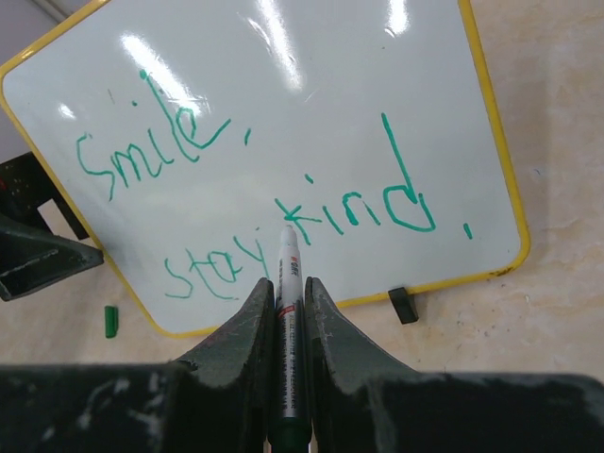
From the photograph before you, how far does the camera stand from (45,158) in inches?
13.78

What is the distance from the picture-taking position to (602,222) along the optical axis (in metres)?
0.296

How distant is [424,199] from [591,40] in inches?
9.76

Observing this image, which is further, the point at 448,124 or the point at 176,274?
the point at 176,274

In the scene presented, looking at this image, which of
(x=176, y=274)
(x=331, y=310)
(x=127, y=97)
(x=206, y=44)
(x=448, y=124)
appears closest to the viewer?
(x=331, y=310)

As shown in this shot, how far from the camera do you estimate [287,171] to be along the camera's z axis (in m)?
0.293

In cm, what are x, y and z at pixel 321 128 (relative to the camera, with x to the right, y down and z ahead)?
(1.3, -6.5, 27.1)

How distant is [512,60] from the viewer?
15.35 inches

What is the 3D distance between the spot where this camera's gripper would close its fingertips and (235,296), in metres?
0.229

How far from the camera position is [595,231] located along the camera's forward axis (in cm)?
29.6

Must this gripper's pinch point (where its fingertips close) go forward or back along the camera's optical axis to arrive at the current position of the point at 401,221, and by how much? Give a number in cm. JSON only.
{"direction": "forward", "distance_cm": 13.6}

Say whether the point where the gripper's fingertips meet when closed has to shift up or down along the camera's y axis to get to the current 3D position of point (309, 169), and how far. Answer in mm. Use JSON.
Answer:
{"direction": "up", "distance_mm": 61}

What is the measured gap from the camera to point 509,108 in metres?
0.371

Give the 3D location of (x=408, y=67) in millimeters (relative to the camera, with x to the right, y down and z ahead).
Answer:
(62, -93, 239)

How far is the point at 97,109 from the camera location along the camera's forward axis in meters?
0.314

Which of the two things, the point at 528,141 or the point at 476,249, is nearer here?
the point at 476,249

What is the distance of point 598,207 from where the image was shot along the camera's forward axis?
11.89 inches

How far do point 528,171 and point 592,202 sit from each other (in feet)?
0.174

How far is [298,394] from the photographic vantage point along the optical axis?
0.314ft

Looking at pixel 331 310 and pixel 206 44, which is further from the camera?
pixel 206 44

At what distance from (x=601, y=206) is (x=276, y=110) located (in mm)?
251

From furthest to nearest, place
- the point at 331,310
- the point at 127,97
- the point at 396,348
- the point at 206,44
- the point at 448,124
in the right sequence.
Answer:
the point at 396,348 → the point at 127,97 → the point at 206,44 → the point at 448,124 → the point at 331,310

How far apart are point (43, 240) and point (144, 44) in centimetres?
17.5

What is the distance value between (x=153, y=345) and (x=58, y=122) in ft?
0.837

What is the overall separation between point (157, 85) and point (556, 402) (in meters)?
0.308

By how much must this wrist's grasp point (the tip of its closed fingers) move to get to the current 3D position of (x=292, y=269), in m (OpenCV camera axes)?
(-0.001, -0.005, 0.011)

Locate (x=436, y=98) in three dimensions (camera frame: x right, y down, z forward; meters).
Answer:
(0.080, -0.076, 0.242)
